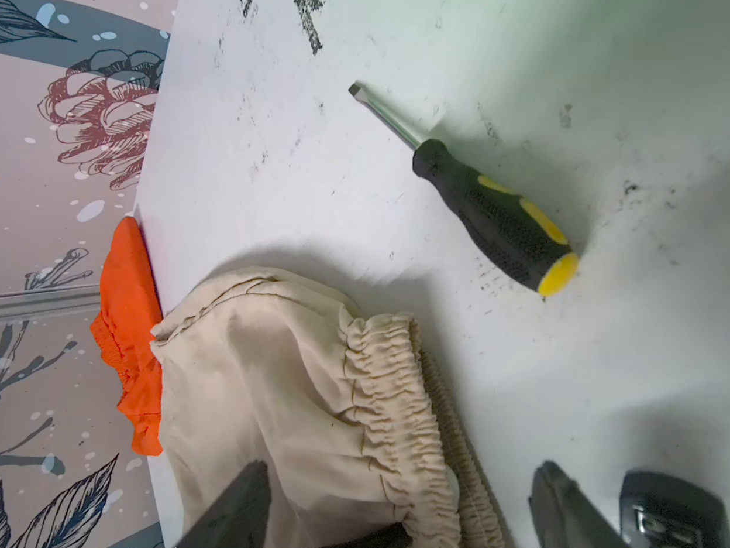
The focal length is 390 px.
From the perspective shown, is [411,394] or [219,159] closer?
[411,394]

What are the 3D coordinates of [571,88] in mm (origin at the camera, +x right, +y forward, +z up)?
(74, 132, 62)

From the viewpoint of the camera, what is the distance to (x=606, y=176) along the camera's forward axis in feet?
0.415

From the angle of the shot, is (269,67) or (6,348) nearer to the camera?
(269,67)

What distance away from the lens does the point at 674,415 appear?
0.121 meters

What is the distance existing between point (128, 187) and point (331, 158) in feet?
1.964

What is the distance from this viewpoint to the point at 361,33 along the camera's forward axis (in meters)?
0.216

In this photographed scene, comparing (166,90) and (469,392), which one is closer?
(469,392)

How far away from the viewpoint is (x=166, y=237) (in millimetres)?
555

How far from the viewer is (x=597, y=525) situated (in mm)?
70

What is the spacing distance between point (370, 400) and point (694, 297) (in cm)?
14.1

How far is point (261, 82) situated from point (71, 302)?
825 mm

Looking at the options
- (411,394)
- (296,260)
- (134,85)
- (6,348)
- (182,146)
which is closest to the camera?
(411,394)

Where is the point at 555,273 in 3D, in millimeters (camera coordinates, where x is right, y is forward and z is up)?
(63, 124, 0)

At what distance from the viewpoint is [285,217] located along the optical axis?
0.304m

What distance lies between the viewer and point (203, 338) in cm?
39.3

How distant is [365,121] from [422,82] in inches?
1.76

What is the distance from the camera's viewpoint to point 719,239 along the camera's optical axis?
106 mm

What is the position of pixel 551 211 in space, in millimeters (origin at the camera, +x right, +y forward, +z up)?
(71, 143, 23)

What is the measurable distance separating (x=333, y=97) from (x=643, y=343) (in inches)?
8.06

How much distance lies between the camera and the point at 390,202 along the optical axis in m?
0.214

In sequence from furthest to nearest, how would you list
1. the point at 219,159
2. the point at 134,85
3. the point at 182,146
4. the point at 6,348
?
the point at 6,348
the point at 134,85
the point at 182,146
the point at 219,159
